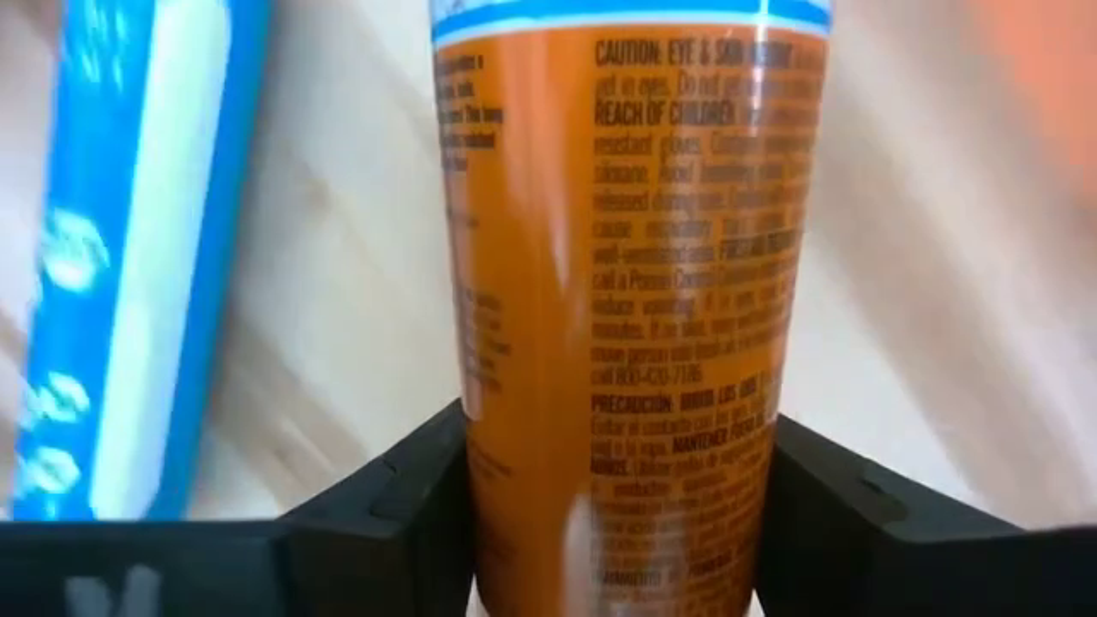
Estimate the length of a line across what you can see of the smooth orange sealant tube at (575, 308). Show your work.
Real size ≈ 4.1 cm
Edges: (455, 308), (791, 308)
Size in the image = 791 - 455 = 336 px
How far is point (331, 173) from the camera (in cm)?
19.2
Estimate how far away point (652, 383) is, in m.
0.059
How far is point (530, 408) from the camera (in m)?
0.063
